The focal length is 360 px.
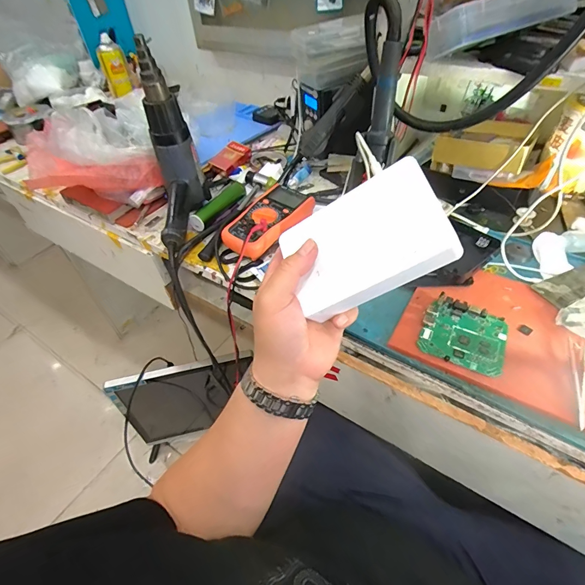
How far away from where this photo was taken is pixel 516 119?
742 mm

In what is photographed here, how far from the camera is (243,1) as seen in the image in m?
1.01

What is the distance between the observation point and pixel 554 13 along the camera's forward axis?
20.23 inches

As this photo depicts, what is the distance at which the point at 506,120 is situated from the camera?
2.454ft

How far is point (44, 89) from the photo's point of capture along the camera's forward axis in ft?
3.97

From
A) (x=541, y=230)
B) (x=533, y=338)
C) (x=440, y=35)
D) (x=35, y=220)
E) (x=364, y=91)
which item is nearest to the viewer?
(x=533, y=338)

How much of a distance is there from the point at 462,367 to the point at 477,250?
0.23 m

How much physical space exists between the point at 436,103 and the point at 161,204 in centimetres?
65.7

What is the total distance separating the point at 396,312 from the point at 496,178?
1.115ft

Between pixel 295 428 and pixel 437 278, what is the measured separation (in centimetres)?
33.3

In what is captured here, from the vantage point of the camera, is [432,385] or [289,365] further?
[432,385]

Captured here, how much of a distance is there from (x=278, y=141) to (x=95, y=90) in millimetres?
650

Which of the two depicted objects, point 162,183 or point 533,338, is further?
point 162,183

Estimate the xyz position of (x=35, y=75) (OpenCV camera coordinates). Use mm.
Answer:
(-837, -709, 1171)

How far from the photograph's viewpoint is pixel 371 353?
49.3cm

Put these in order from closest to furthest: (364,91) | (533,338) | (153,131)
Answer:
(533,338)
(153,131)
(364,91)

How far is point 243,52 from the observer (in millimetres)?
1141

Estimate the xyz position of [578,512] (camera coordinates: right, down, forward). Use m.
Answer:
(0.332, 0.256, 0.417)

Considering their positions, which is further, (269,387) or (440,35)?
(440,35)

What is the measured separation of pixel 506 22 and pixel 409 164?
15.86 inches

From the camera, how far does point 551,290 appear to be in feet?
1.70

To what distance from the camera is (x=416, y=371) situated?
46.2 centimetres

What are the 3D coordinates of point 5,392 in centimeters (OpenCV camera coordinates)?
(-120.8, 42.1, 150.9)
